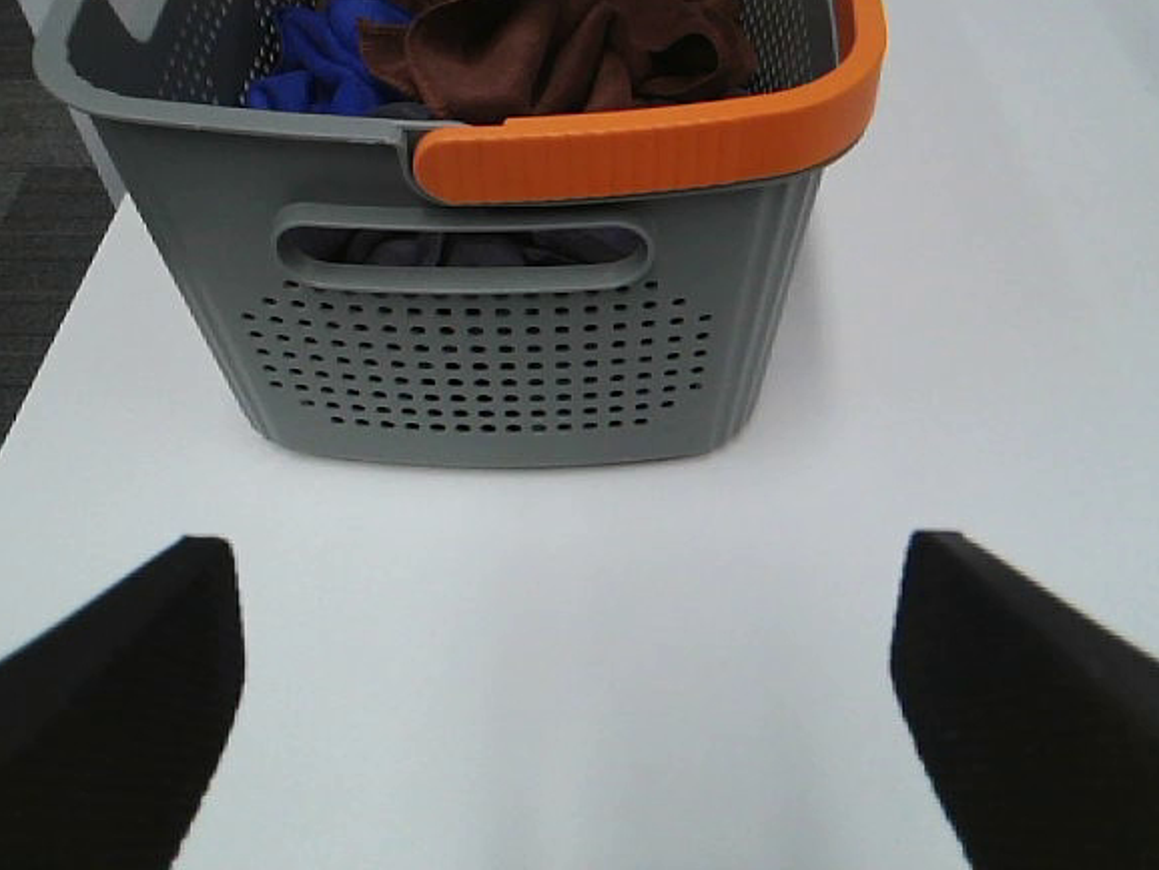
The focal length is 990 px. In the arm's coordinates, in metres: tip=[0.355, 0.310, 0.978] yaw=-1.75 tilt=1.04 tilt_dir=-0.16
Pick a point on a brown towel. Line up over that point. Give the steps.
Brown towel: pixel (552, 7)
Spot straight below the gripper: below the picture
Error right in the picture ≈ -0.007 m
Error up in the picture ≈ 0.321 m
Picture right, in the arm's axes = (cos(yaw), sin(yaw)) = (cos(-1.75), sin(-1.75)) = (-0.178, -0.984)
Picture up, in the arm's axes = (-sin(yaw), cos(yaw)) = (0.984, -0.178)
Move = error right · picture right + error up · picture up = -0.007 · (-0.178, -0.984) + 0.321 · (0.984, -0.178) = (0.317, -0.050) m
Goal = tip + move = (0.355, 0.310) + (0.317, -0.050) = (0.672, 0.260) m
Length of the move = √(0.317² + (-0.050)²) = 0.321 m
Already lined up (within 0.02 m)? 0.321 ≥ 0.02, so no
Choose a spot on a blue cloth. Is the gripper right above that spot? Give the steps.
Blue cloth: pixel (321, 57)
Spot straight below the gripper: below the picture
Error right in the picture ≈ -0.120 m
Error up in the picture ≈ 0.360 m
Picture right, in the arm's axes = (cos(yaw), sin(yaw)) = (cos(-1.75), sin(-1.75)) = (-0.178, -0.984)
Picture up, in the arm's axes = (-sin(yaw), cos(yaw)) = (0.984, -0.178)
Move = error right · picture right + error up · picture up = -0.120 · (-0.178, -0.984) + 0.360 · (0.984, -0.178) = (0.376, 0.054) m
Goal = tip + move = (0.355, 0.310) + (0.376, 0.054) = (0.731, 0.364) m
Length of the move = √(0.376² + 0.054²) = 0.380 m
Lined up (within 0.02 m)? 0.380 ≥ 0.02, so no
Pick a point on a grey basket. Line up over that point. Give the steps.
Grey basket: pixel (514, 351)
Spot straight below the gripper: below the picture
Error right in the picture ≈ -0.020 m
Error up in the picture ≈ 0.173 m
Picture right, in the arm's axes = (cos(yaw), sin(yaw)) = (cos(-1.75), sin(-1.75)) = (-0.178, -0.984)
Picture up, in the arm's axes = (-sin(yaw), cos(yaw)) = (0.984, -0.178)
Move = error right · picture right + error up · picture up = -0.020 · (-0.178, -0.984) + 0.173 · (0.984, -0.178) = (0.174, -0.011) m
Goal = tip + move = (0.355, 0.310) + (0.174, -0.011) = (0.529, 0.299) m
Length of the move = √(0.174² + (-0.011)²) = 0.174 m
Already lined up (within 0.02 m)? 0.174 ≥ 0.02, so no
